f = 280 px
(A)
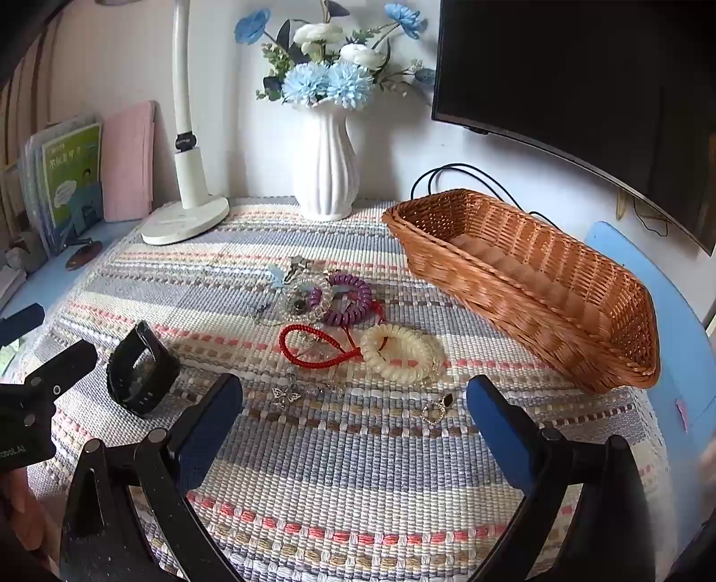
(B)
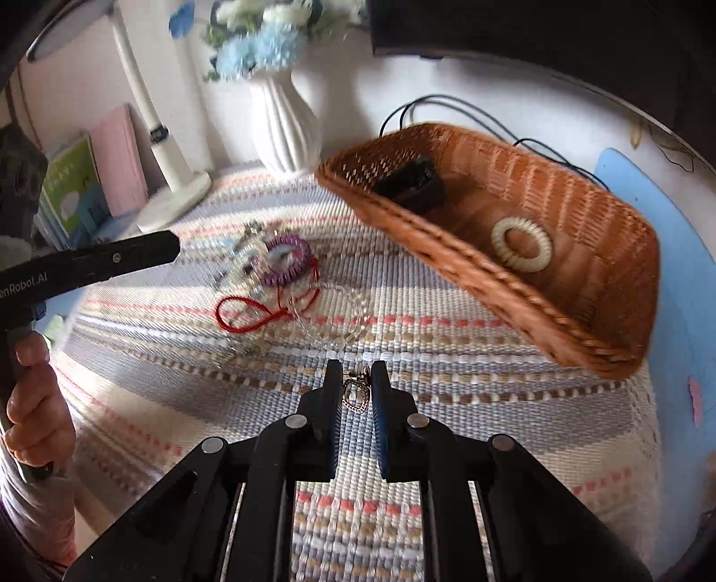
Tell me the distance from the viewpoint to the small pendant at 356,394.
0.126 m
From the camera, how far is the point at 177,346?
0.206 m
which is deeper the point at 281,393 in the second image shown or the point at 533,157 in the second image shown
The point at 533,157 in the second image shown
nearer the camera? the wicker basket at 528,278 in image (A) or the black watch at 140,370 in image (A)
The black watch
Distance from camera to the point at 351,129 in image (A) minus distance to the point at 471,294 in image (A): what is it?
0.152 m
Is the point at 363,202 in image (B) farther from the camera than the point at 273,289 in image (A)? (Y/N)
N
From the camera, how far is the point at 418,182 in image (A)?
0.421 m
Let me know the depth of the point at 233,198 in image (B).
0.352 m
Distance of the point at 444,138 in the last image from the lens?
0.277 m
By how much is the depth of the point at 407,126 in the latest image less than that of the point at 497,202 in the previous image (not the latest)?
0.047 m
